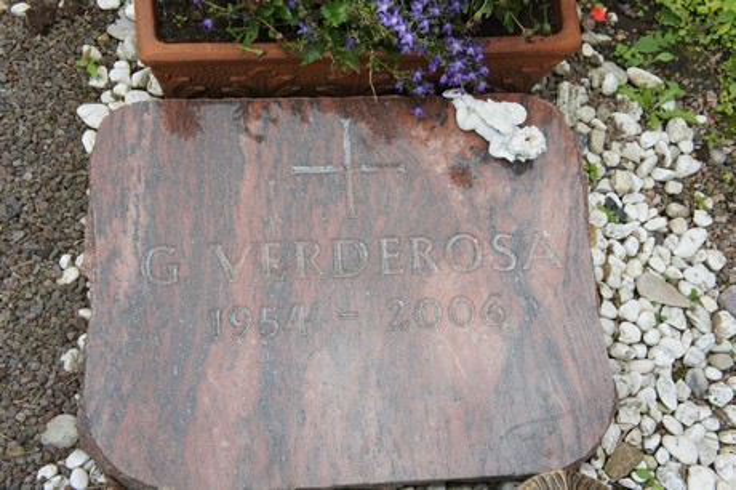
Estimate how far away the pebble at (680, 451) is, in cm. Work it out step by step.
Opposite edges: (664, 436), (697, 460)
Actual size ≈ 5.0 cm
Size in pixels = sqrt((697 - 664)^2 + (460 - 436)^2) = 41 px
Focal length ≈ 1000 px
Depth = focal length * actual size / size in pixels = 1000 * 5.0 / 41 = 122.0 cm
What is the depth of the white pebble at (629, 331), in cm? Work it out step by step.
Opposite edges: (618, 333), (641, 333)
Actual size ≈ 2.9 cm
Size in pixels = 641 - 618 = 23 px
Depth = focal length * actual size / size in pixels = 1000 * 2.9 / 23 = 126.1 cm
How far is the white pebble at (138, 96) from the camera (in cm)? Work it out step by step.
Opposite edges: (124, 101), (152, 96)
Actual size ≈ 3.7 cm
Size in pixels = sqrt((152 - 124)^2 + (101 - 96)^2) = 28 px
Depth = focal length * actual size / size in pixels = 1000 * 3.7 / 28 = 132.1 cm
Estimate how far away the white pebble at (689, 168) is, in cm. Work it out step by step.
Opposite edges: (674, 166), (701, 166)
Actual size ≈ 3.6 cm
Size in pixels = 701 - 674 = 27 px
Depth = focal length * actual size / size in pixels = 1000 * 3.6 / 27 = 133.3 cm
